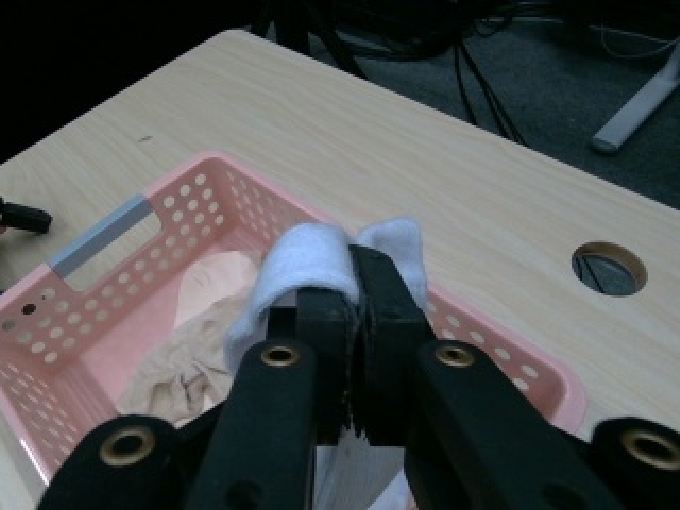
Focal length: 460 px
Question: From the camera, how far is point (449, 156)?
a: 44.3 cm b: 20.5 cm
Answer: a

Question: Guess how far point (353, 43) is from the lens.
a: 86.1 cm b: 170.8 cm
Answer: b

Question: How much further away from here is point (566, 417) than point (372, 260)?
a: 3.1 cm b: 5.8 cm c: 1.7 cm d: 10.9 cm
Answer: d

Question: Where along the depth axis is point (553, 296), counting from the camera?
a: 65.6 cm b: 34.9 cm
Answer: b

Question: What depth does the camera see point (396, 279) at?
a: 9.4 cm b: 18.8 cm
Answer: a

Question: camera to point (434, 35) distance pls
a: 277.2 cm b: 162.1 cm c: 474.2 cm
Answer: b

Question: I'm wondering how far point (553, 296) is from point (396, 279).
a: 127.8 cm b: 47.9 cm c: 29.3 cm d: 78.2 cm
Answer: c

